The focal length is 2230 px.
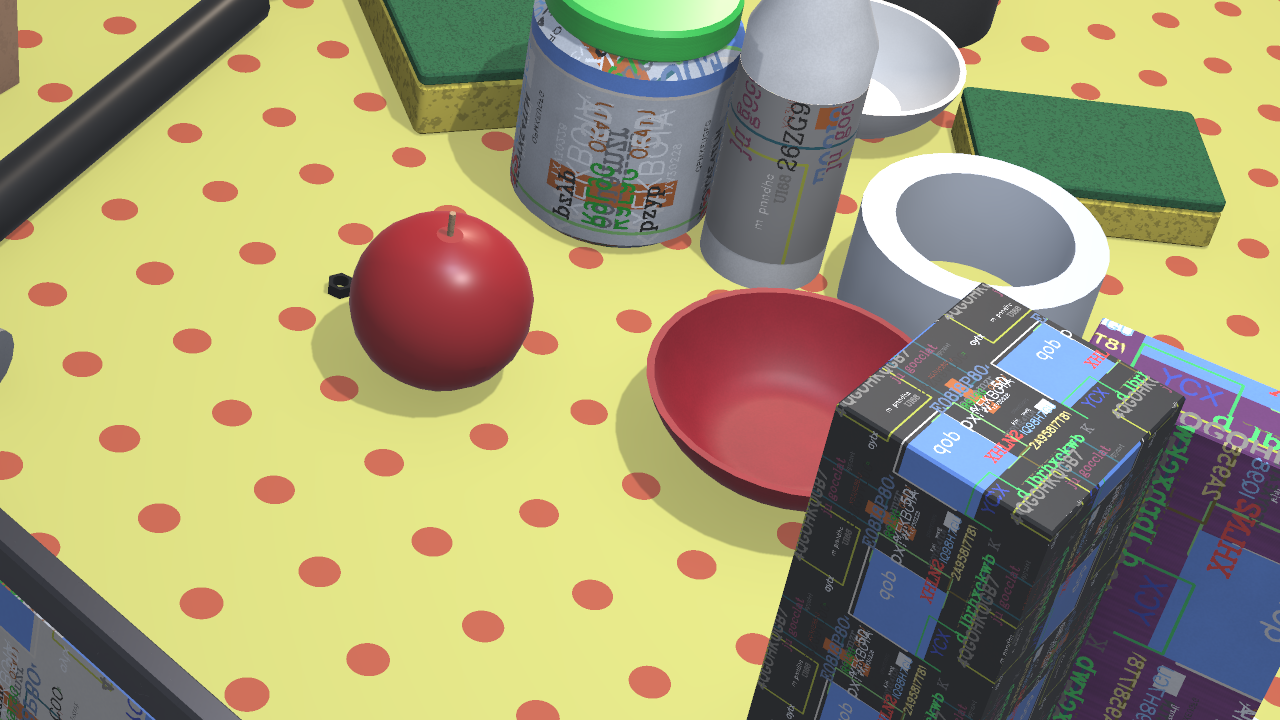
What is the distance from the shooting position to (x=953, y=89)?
103.4 cm

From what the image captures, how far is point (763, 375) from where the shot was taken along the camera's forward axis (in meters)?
0.895

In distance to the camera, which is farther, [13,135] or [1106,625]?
[13,135]

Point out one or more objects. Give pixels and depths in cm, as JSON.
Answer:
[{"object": "sponge", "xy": [1102, 159], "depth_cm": 101.6}]

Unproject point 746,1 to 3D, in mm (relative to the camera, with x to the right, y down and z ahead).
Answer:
(54, -180, 1123)

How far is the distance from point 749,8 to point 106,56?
0.319 metres

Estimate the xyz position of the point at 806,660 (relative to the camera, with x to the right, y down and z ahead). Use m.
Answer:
(0.049, 0.089, 0.663)

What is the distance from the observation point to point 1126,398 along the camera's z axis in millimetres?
627

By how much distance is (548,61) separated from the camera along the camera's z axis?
35.73 inches

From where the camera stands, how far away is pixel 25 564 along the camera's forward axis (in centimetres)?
46.8

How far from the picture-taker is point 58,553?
0.775 metres

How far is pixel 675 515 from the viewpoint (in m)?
0.836

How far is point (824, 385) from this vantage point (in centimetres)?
89.5

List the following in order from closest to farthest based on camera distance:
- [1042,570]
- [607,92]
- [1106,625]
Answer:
1. [1042,570]
2. [1106,625]
3. [607,92]

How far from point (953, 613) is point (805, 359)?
11.48 inches

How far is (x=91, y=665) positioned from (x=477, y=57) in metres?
0.564

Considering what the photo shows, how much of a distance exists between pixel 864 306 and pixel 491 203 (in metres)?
0.169

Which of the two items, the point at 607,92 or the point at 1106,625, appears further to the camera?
the point at 607,92
